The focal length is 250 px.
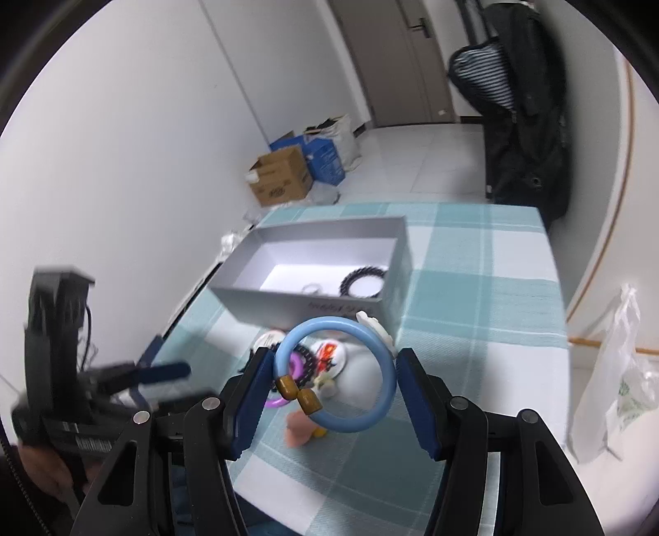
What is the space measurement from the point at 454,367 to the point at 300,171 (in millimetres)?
1150

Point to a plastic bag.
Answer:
[613, 383]

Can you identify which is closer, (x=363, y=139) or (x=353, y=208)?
(x=353, y=208)

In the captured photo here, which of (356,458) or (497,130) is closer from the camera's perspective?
(356,458)

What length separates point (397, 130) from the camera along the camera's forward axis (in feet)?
6.439

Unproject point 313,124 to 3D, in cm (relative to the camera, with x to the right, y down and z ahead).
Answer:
(-16.4, -116.1, 155.5)

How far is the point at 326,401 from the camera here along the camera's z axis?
7.11 inches

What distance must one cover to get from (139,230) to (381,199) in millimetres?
1100

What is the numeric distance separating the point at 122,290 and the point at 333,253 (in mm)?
946

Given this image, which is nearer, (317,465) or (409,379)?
(409,379)

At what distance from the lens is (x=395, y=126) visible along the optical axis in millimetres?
2084

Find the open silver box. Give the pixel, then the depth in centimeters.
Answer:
(288, 303), 19.5 centimeters

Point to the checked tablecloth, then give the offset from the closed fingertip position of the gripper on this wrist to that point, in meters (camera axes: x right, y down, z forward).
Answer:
(473, 297), offset (0.119, -0.027, 0.071)

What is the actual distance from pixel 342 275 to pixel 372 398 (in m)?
0.139

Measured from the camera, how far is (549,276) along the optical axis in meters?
0.177

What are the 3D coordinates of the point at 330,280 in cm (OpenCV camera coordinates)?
(-0.6, -0.6, 27.3)

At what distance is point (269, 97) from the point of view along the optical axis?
1.161 m

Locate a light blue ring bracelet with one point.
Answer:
(382,363)

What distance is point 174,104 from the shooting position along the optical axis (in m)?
0.721

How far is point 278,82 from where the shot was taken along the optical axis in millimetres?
1180

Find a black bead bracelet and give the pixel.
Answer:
(365, 283)

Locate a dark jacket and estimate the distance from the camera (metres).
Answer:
[523, 136], 0.282 metres

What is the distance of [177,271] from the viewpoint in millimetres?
946
